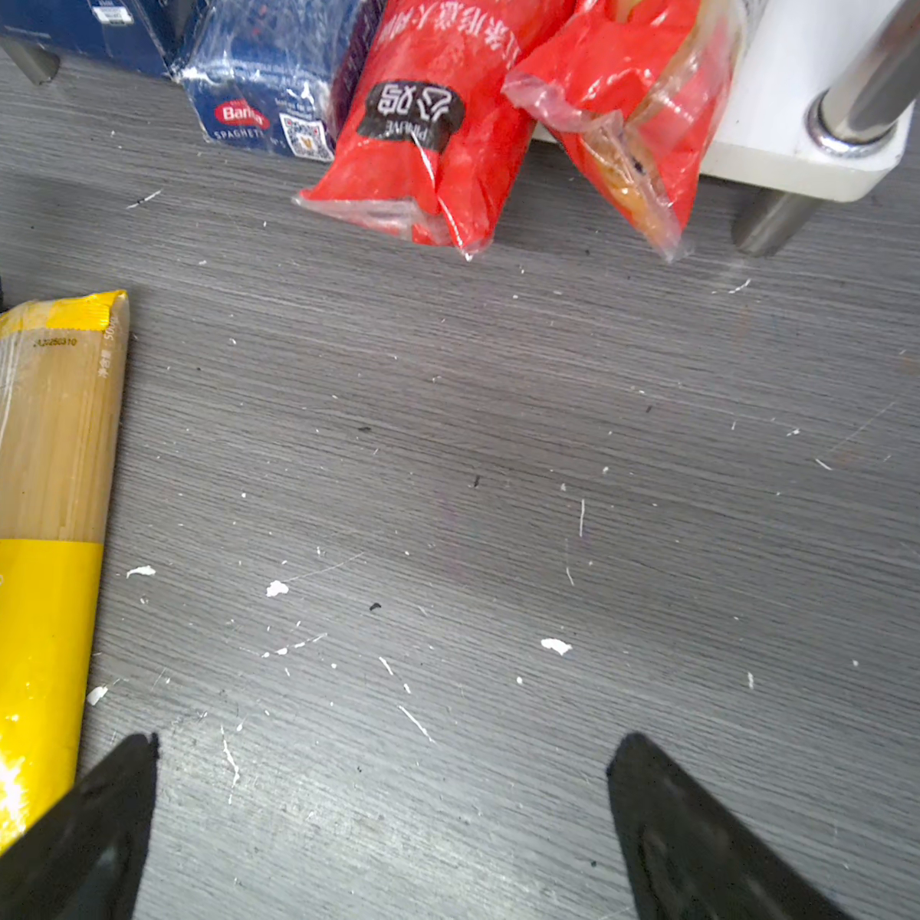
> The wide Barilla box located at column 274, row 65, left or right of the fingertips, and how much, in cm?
4.0 centimeters left, approximately.
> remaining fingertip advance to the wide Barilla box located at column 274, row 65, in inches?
Close to 7.0 inches.
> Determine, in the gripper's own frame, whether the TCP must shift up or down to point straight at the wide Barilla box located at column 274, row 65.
It's up in the gripper's frame.
